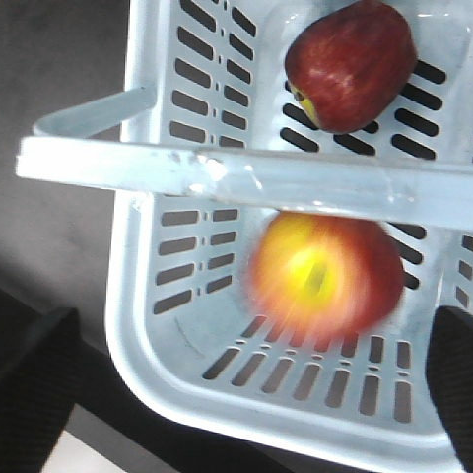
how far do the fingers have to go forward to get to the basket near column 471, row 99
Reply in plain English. 23.6 centimetres ahead.
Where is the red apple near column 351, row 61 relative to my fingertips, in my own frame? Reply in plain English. It's 5.9 centimetres right, 5.6 centimetres up and 20.9 centimetres forward.
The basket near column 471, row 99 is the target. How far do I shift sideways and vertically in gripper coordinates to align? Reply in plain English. To center the basket near column 471, row 99 on the tool axis, the gripper moves 14.6 centimetres right and 3.0 centimetres up.
